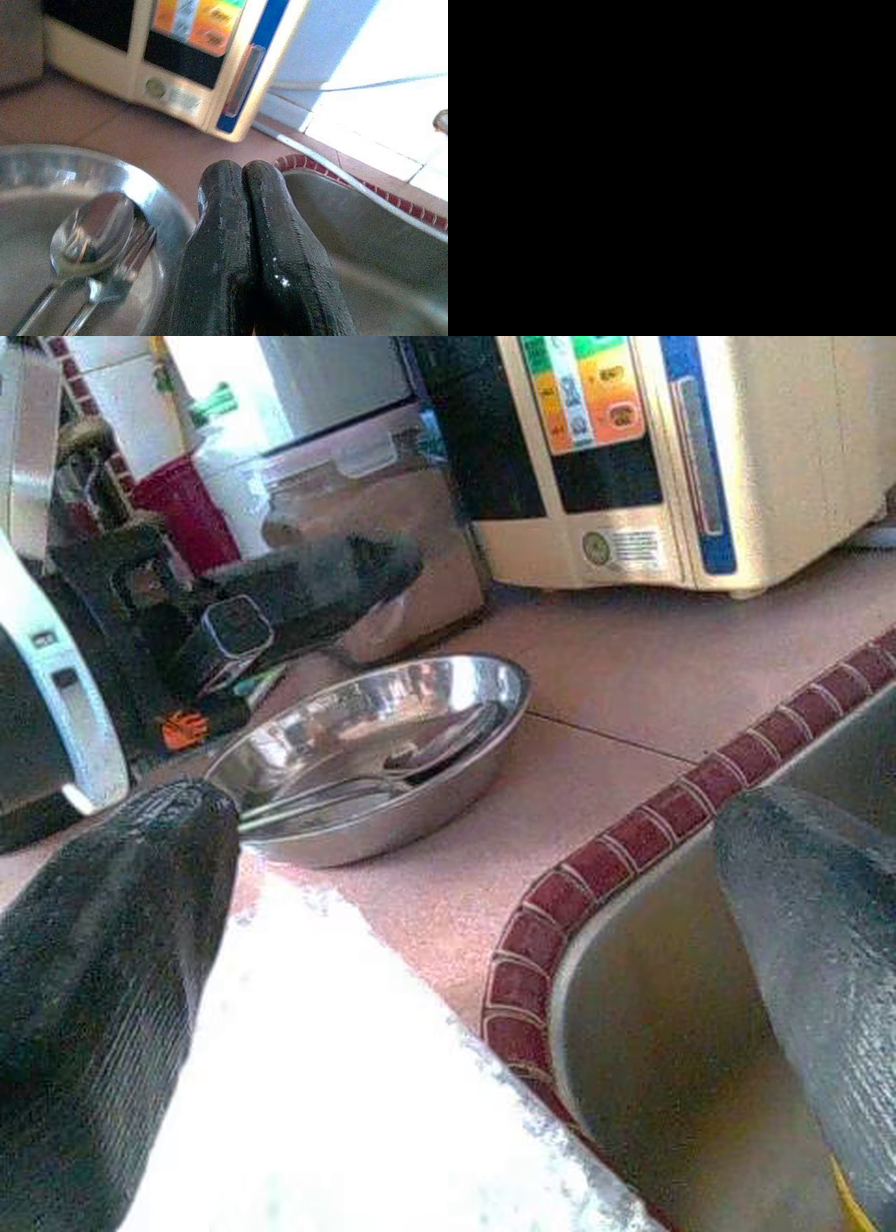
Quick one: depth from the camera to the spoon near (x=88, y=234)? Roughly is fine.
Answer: Around 6 inches
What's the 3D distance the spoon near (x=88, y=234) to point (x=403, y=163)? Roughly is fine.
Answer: Around 18 inches
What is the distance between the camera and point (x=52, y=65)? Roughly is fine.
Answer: Around 11 inches
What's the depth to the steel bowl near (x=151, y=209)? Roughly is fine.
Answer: Around 8 inches
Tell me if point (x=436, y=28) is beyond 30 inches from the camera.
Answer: No
